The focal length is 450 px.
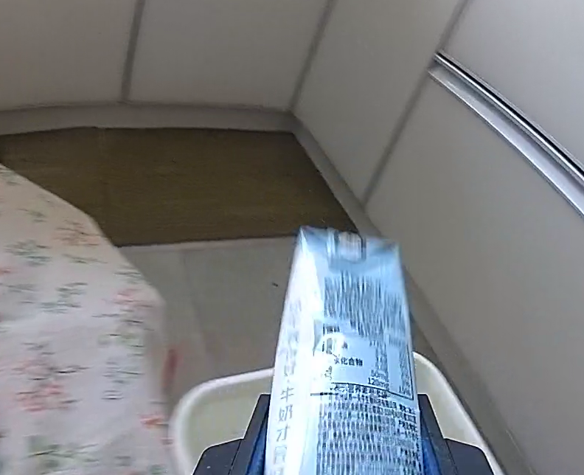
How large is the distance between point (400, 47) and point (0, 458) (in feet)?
2.51

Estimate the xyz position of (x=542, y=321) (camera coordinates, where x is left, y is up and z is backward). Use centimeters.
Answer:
(-30.1, -9.6, -48.4)

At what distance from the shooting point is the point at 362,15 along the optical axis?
0.81 metres

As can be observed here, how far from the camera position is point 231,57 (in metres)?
0.93

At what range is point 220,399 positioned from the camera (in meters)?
0.29

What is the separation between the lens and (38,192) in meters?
0.46

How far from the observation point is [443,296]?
644mm

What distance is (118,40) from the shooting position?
0.81 m

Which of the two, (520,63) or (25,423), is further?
(520,63)

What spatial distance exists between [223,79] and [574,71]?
72.9 centimetres

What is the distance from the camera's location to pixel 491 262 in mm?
560

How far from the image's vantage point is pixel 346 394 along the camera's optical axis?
0.10 metres

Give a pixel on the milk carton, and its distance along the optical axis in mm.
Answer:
(346,428), 93 mm

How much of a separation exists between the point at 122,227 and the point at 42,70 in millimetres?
393

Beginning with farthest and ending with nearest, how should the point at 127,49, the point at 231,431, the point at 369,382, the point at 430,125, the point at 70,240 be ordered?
the point at 127,49, the point at 430,125, the point at 70,240, the point at 231,431, the point at 369,382

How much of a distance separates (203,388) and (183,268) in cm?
45.4

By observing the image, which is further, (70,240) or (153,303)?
(70,240)

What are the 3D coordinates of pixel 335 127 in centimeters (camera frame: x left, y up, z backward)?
(-8.4, 22.6, -91.1)
